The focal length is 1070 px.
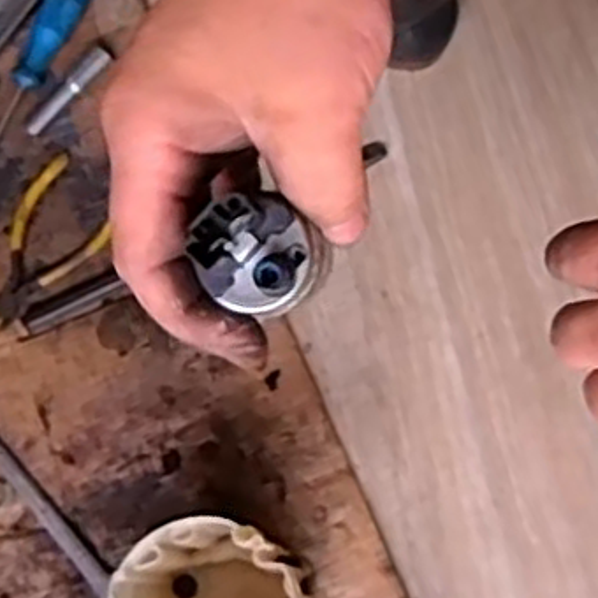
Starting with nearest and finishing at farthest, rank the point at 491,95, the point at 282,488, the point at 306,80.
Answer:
the point at 306,80, the point at 282,488, the point at 491,95

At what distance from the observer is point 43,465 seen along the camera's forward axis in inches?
28.03

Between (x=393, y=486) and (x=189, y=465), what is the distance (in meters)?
0.134

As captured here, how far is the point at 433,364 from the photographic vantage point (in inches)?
28.12

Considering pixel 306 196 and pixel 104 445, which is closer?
pixel 306 196

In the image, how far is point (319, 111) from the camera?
0.896ft

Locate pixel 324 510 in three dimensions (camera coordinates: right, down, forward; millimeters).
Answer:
(17, 136, 692)

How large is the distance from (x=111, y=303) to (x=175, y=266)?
0.444 meters

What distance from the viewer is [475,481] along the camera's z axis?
687mm

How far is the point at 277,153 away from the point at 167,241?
3.8 cm

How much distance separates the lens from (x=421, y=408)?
712mm

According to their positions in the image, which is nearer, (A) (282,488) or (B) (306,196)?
(B) (306,196)

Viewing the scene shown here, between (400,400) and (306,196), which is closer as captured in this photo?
(306,196)

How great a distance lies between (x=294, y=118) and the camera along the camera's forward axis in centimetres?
27.4

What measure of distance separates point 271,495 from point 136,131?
1.477 ft

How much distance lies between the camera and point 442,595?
67.7cm

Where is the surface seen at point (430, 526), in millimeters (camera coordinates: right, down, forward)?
(85, 147, 692)

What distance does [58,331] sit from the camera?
0.733 meters

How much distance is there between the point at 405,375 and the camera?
718 millimetres

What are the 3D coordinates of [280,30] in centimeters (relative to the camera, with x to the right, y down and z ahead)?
(-0.5, -6.8, 26.8)

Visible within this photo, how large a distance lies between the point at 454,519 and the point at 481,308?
0.141 metres

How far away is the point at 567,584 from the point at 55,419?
13.74 inches

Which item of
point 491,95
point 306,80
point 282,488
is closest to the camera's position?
point 306,80
